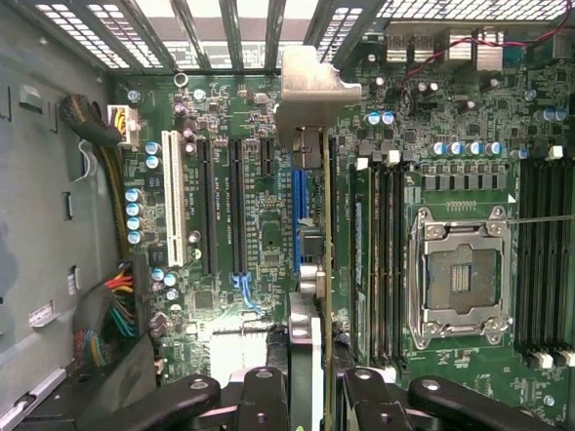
Any motherboard in view? Return a boolean.
Answer: True
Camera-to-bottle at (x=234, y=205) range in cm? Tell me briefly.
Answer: I can't spot any bottle.
Give a pixel on a socket, and its distance along the optical axis in cm.
Answer: (x=460, y=276), 27.2 centimeters
